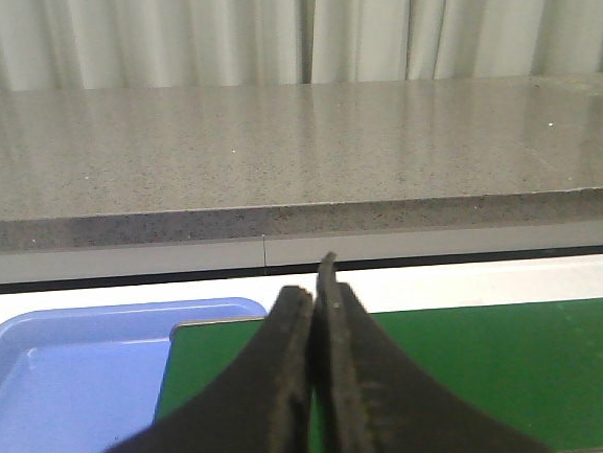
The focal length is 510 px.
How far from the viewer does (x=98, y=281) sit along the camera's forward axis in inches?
24.29

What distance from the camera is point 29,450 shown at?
1.364ft

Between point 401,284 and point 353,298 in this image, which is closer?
point 353,298

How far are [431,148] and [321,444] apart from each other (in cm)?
67.5

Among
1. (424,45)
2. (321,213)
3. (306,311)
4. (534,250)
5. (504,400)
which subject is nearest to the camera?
(306,311)

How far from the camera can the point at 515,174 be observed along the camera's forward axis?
639mm

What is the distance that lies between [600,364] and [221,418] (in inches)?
16.47

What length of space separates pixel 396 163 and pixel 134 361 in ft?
1.297

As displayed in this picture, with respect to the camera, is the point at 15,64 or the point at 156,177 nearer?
the point at 156,177

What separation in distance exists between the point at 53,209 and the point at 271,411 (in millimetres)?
591

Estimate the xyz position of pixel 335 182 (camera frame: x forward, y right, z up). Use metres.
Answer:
(0.631, 0.043, 0.054)

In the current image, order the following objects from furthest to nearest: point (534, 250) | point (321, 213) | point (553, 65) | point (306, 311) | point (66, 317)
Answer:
point (553, 65), point (534, 250), point (321, 213), point (66, 317), point (306, 311)

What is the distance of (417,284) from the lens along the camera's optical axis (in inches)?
23.40

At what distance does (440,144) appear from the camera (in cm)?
74.3

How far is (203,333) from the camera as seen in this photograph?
16.71 inches

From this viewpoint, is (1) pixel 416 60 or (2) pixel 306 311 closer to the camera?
(2) pixel 306 311

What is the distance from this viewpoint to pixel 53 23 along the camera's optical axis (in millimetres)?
1042

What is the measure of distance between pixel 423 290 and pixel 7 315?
0.453m

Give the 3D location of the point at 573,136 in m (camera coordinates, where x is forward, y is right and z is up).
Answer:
(0.767, 0.409, 0.136)

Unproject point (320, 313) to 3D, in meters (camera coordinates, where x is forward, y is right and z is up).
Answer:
(0.107, 0.004, -0.018)

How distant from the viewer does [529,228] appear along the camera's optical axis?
0.616 metres

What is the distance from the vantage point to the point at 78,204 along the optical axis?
1.958 ft

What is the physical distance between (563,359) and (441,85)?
2.608 feet
